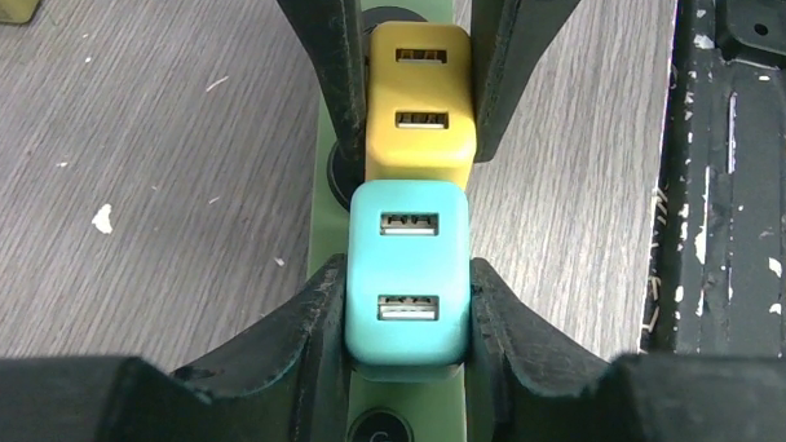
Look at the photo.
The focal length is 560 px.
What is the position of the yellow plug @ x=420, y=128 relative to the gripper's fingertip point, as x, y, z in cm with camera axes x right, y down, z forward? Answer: (0.4, -3.5, -2.1)
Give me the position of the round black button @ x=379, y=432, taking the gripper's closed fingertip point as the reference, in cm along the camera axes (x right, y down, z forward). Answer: (-0.7, 4.2, -0.2)
